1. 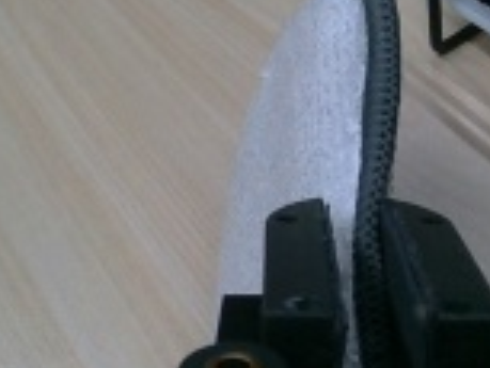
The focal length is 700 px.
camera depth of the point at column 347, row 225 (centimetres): 11
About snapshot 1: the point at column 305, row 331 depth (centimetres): 7
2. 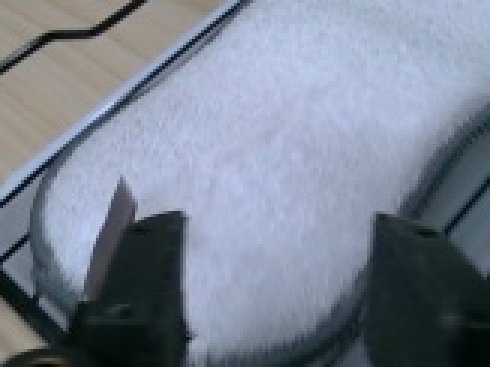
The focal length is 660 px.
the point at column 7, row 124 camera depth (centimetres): 26
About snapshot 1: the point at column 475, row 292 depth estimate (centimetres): 7
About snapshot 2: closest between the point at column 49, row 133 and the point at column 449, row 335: point at column 449, row 335
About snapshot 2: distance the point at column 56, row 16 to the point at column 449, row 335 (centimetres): 27
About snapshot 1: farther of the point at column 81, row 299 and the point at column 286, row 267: point at column 81, row 299
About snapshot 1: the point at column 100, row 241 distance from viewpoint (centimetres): 22
